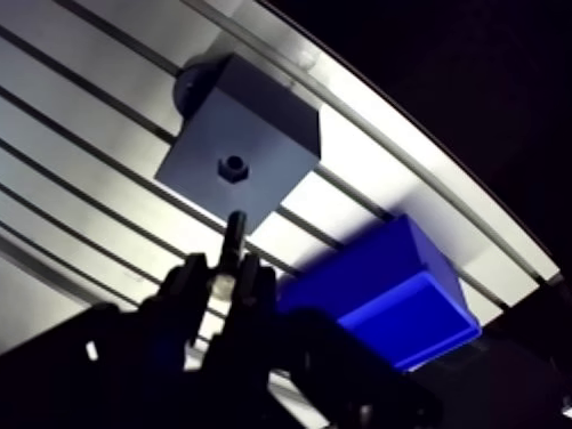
The grey block at pixel (x=248, y=119) appears at a camera distance of 238 mm.
From the look of it, the spot at (x=361, y=219) is 363 mm from the camera.
The spot at (x=91, y=155) appears at a camera distance of 337 mm.
